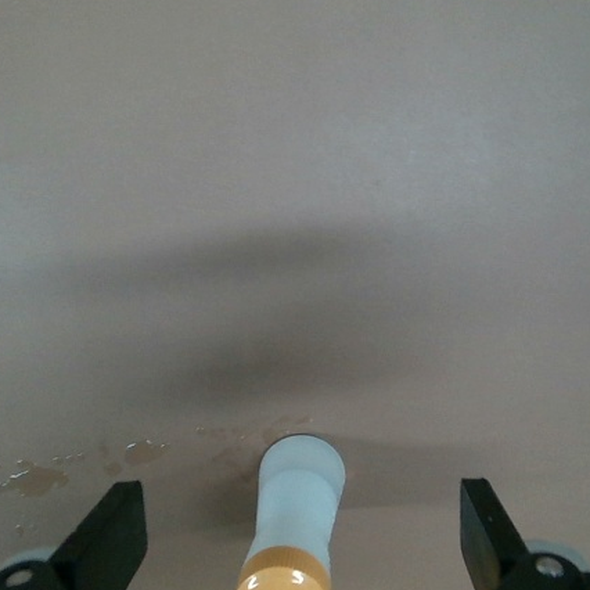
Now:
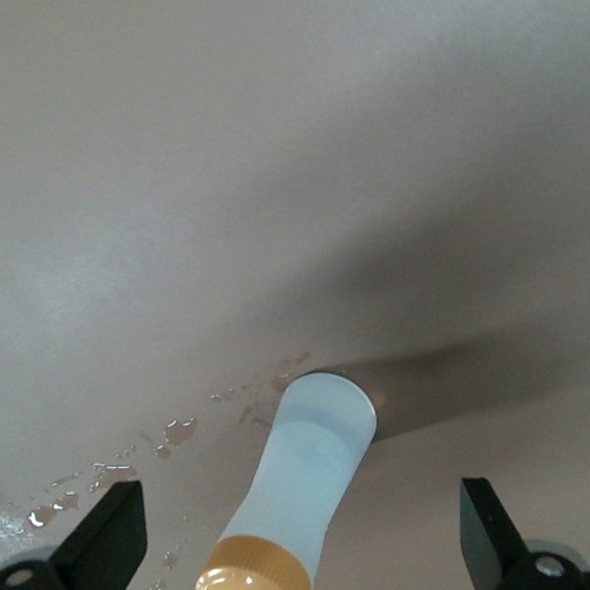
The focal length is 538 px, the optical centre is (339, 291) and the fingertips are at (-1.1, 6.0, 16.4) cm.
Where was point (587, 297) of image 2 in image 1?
[527, 437]
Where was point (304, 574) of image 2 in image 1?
[328, 587]
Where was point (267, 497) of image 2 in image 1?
[292, 520]
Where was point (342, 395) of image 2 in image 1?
[330, 458]
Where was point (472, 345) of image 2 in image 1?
[433, 448]
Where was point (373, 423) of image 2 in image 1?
[342, 490]
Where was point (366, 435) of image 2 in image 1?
[339, 497]
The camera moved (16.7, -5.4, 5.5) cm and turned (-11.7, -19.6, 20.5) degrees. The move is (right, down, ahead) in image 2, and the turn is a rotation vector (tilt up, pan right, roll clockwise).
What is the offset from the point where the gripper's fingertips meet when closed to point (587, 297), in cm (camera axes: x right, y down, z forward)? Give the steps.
In image 1: (527, 437)
Lens distortion: small
Corrected for the turn = (527, 437) rotated by (11.7, 19.6, -20.5) degrees = (791, 218)
Shift in x = 791 - 587 = 204 px
Pixels from centre = 791 - 339 = 452 px
Depth = (focal length * move right - pixels from centre * move ahead) / shift = (538 * 16.7 - 452 * 5.5) / 204 = (8984.6 - 2486) / 204 = 6498.6 / 204 = 31.9 cm
Right of the camera ≈ 14.8 cm
Down from the camera ≈ 0.3 cm
From the fingertips = (right, down, depth) - fingertips = (14.8, 0.3, 31.9) - (-1.1, 6.0, 16.4) = (15.9, -5.7, 15.5) cm
Would the fingertips close on that exact spot? no
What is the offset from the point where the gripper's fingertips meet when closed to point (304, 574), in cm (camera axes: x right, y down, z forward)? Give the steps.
In image 1: (328, 587)
Lens distortion: small
Corrected for the turn = (328, 587) rotated by (11.7, 19.6, -20.5) degrees = (595, 428)
Shift in x = 595 - 304 = 291 px
Pixels from centre = 595 - 339 = 256 px
Depth = (focal length * move right - pixels from centre * move ahead) / shift = (538 * 16.7 - 256 * 5.5) / 291 = (8984.6 - 1408) / 291 = 7576.6 / 291 = 26.0 cm
Right of the camera = (x - centre x) * depth / focal length = (304 - 339) * 26.0 / 538 = -1.7 cm
Down from the camera = (y - centre y) * depth / focal length = (574 - 291) * 26.0 / 538 = 13.7 cm
From the fingertips = (right, down, depth) - fingertips = (-1.7, 13.7, 26.0) - (-1.1, 6.0, 16.4) = (-0.6, 7.7, 9.6) cm
Would the fingertips close on that exact spot? no
